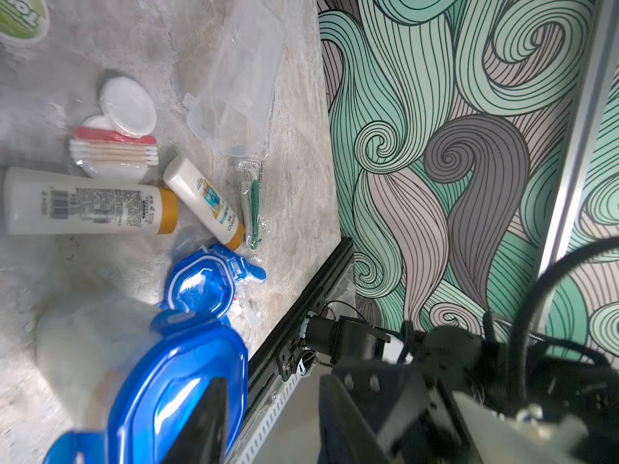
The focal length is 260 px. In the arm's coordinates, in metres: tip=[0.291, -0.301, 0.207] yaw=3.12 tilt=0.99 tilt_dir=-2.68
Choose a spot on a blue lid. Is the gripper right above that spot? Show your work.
Blue lid: at (179, 393)
Spot straight below the gripper: (183, 342)
Offset right in the picture ≈ -0.004 m
Offset up in the picture ≈ -0.023 m
Picture right, in the arm's axes = (cos(yaw), sin(yaw)) = (cos(3.12), sin(3.12)) = (-1.000, 0.022)
Picture up, in the arm's axes = (-sin(yaw), cos(yaw)) = (-0.022, -1.000)
Move = offset right * picture right + offset up * picture up = -0.004 * (-1.000, 0.022) + (-0.023) * (-0.022, -1.000) = (0.005, 0.023) m
Target = tip + move = (0.291, -0.301) + (0.005, 0.023) = (0.296, -0.278) m
Length of the move = sqrt(0.005^2 + 0.023^2) = 0.024 m
Lined up (within 0.02 m)? 0.024 >= 0.02, so no
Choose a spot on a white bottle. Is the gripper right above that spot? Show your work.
White bottle: at (83, 207)
Spot straight below the gripper: (183, 342)
Offset right in the picture ≈ -0.002 m
Offset up in the picture ≈ 0.065 m
Picture right, in the arm's axes = (cos(yaw), sin(yaw)) = (cos(3.12), sin(3.12)) = (-1.000, 0.022)
Picture up, in the arm's axes = (-sin(yaw), cos(yaw)) = (-0.022, -1.000)
Move = offset right * picture right + offset up * picture up = -0.002 * (-1.000, 0.022) + 0.065 * (-0.022, -1.000) = (0.001, -0.065) m
Target = tip + move = (0.291, -0.301) + (0.001, -0.065) = (0.292, -0.366) m
Length of the move = sqrt(0.001^2 + (-0.065)^2) = 0.065 m
Lined up (within 0.02 m)? 0.065 >= 0.02, so no
